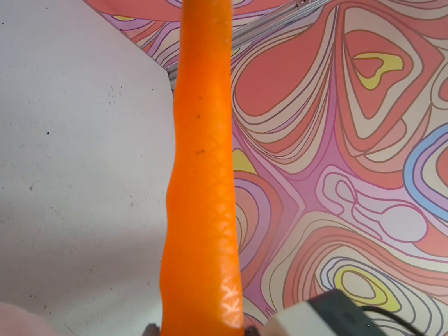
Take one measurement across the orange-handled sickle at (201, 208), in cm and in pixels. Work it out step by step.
Actual size ≈ 2.2 cm
Opposite edges: (166, 208), (234, 209)
Size in pixels = sqrt((234 - 166)^2 + (209 - 208)^2) = 68 px
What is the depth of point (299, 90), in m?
0.721
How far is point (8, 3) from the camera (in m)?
0.352
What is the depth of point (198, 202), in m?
0.083
